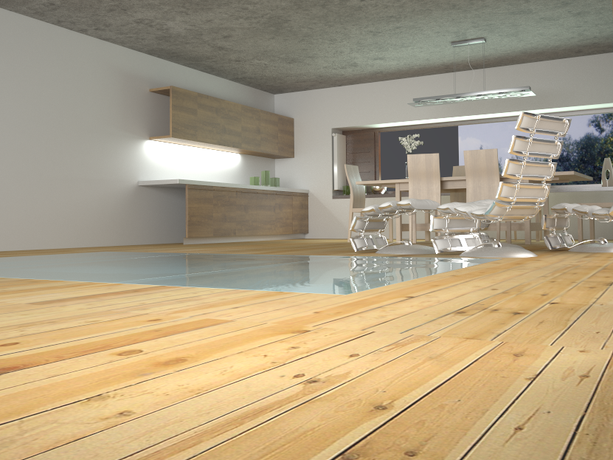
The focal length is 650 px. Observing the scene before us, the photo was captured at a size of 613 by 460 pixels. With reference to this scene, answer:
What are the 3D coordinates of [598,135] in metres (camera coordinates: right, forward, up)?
(4.03, 9.02, 1.31)

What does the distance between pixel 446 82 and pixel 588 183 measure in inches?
96.2

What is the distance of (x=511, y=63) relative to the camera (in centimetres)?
908

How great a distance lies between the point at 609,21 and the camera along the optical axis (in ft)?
23.6

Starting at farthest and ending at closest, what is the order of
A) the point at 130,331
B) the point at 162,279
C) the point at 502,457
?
the point at 162,279
the point at 130,331
the point at 502,457

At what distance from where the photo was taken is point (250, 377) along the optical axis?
1.06m

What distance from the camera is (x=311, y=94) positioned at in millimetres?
10700

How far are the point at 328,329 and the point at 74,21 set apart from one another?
21.2 feet

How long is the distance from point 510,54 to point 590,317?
7570 mm

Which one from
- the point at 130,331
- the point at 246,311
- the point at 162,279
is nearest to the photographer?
the point at 130,331

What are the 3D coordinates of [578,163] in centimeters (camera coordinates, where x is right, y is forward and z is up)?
(380, 915, 93)

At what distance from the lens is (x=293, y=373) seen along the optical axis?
3.58 ft

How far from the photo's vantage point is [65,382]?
1041 mm

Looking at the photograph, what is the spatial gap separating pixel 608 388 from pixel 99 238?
725 cm

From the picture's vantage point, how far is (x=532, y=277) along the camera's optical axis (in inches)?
113

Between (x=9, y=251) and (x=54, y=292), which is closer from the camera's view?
(x=54, y=292)

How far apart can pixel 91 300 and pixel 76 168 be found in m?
5.59

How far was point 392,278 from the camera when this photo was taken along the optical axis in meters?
2.90

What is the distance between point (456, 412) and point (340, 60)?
328 inches

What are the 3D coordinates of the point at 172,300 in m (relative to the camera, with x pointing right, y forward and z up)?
(-0.43, 2.13, -0.23)

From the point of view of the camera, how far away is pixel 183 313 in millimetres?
1829

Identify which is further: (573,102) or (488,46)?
(573,102)

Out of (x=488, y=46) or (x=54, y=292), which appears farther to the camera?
(x=488, y=46)
